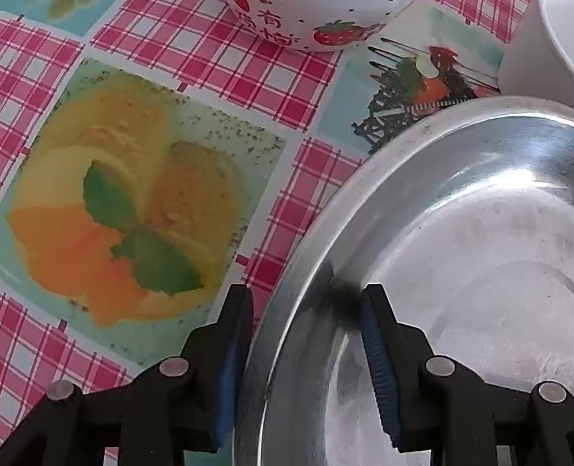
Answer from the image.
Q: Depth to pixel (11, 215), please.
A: 5.7 in
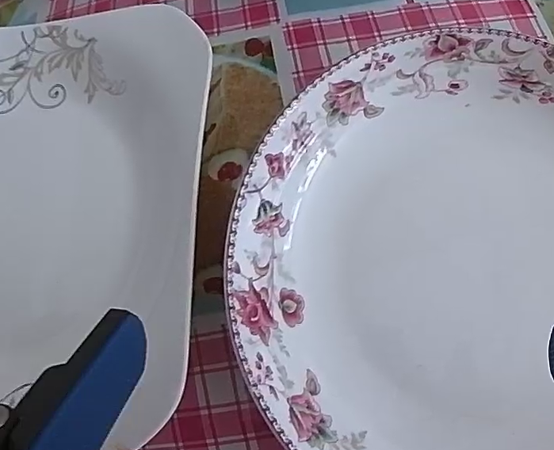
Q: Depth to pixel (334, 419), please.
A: 5.7 in
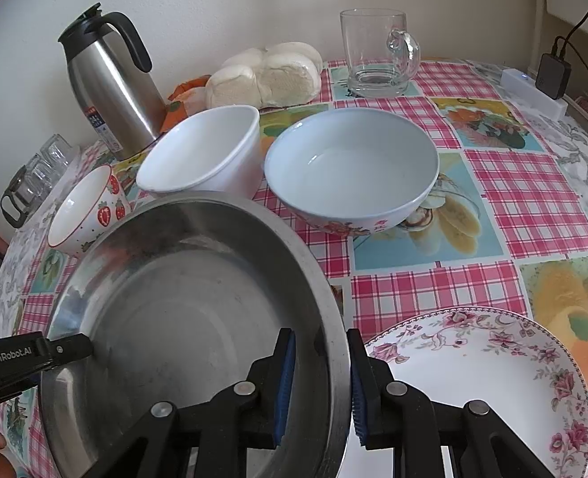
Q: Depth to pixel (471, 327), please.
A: 4.8 in
